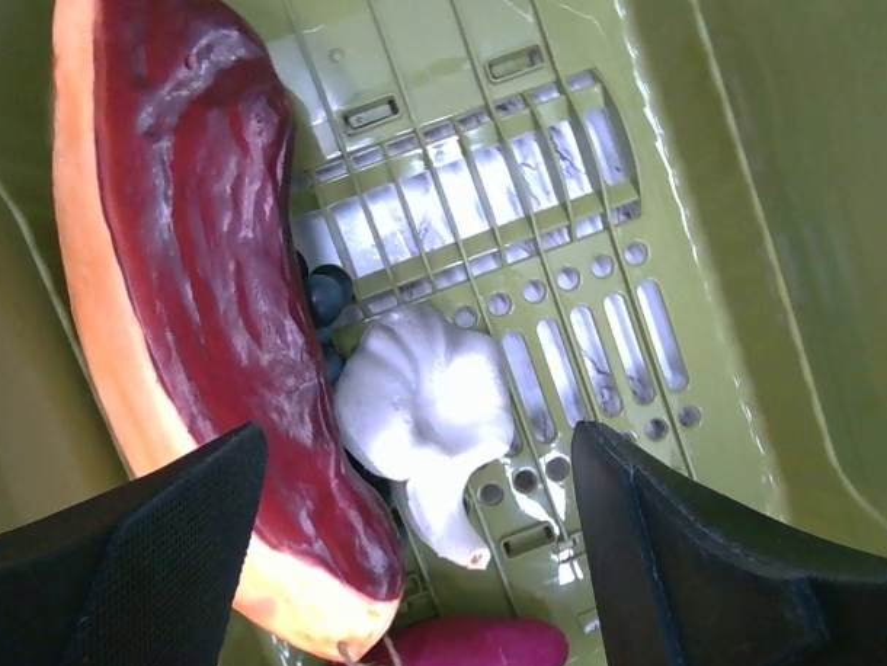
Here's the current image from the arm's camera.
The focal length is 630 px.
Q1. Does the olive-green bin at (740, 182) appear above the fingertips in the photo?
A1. yes

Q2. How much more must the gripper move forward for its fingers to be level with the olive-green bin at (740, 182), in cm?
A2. 12.3 cm

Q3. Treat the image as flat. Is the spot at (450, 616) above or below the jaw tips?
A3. below

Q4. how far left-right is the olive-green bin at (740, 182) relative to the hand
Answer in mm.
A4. right by 120 mm

